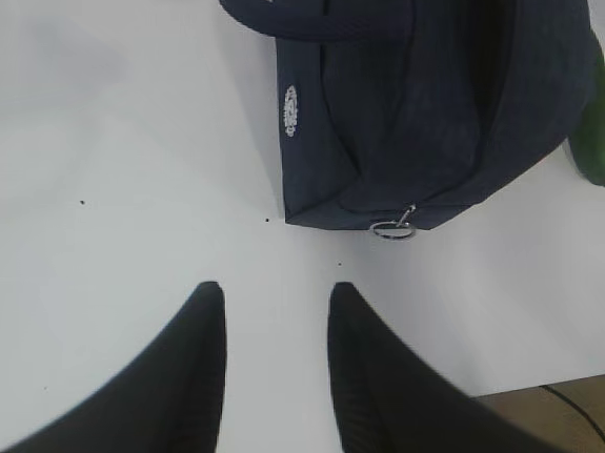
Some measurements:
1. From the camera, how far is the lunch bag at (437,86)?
Roughly 235 mm.
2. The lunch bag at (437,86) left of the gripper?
No.
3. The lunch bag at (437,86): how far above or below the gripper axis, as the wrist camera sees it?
29 mm up.
